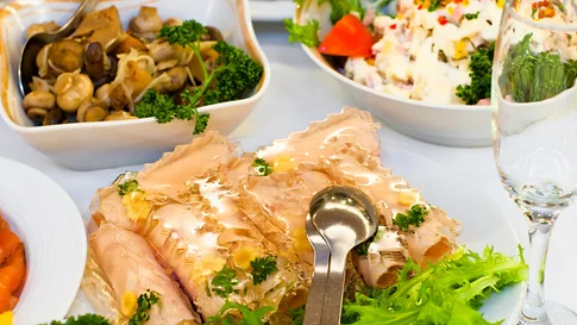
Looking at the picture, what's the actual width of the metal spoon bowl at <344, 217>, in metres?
0.043 m
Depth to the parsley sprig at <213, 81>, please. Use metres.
I'd estimate 1.071 m.
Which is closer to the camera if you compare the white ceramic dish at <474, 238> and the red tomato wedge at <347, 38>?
I'd say the white ceramic dish.
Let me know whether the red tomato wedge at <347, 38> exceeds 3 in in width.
no
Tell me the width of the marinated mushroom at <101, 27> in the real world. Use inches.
Around 1.3 in, I'd say.
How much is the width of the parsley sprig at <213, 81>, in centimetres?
It measures about 7.5 cm.
